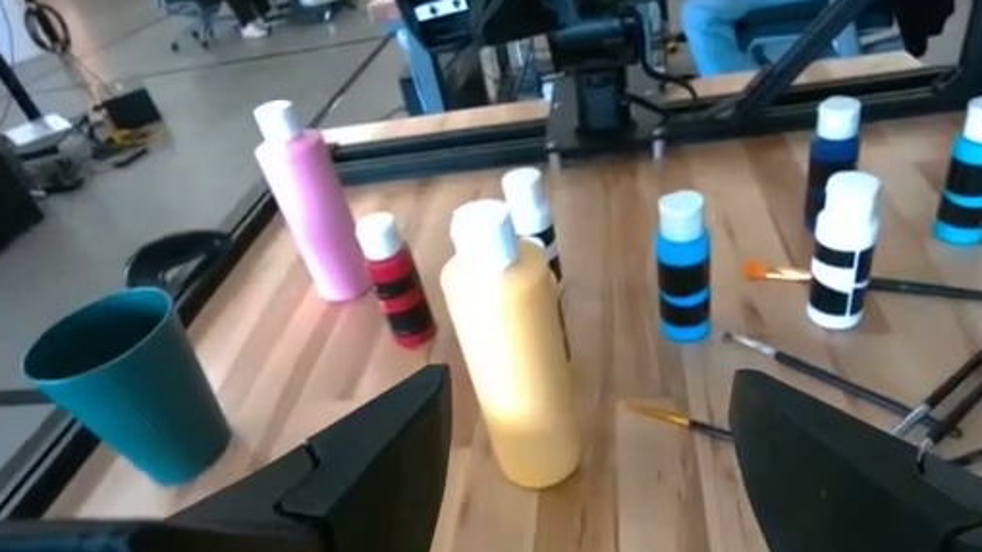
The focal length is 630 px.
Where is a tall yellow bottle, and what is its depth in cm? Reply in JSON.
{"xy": [518, 356], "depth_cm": 29.1}
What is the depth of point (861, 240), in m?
0.363
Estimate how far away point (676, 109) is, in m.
0.664
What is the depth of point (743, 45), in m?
1.941
